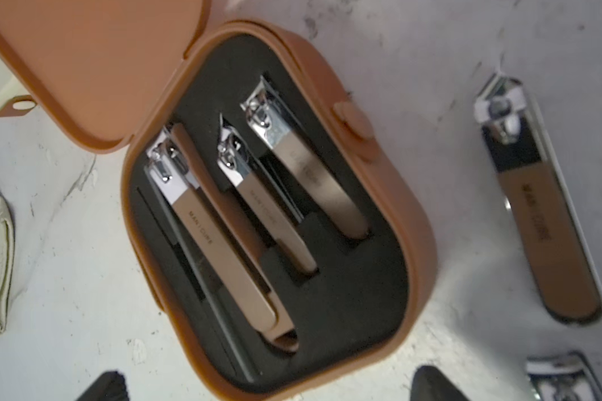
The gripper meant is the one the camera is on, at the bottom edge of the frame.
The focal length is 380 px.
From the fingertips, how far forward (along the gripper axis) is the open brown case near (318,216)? That'd be 3.7 cm.
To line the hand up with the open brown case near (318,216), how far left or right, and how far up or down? I'd say 1.5 cm right and 2.4 cm up.
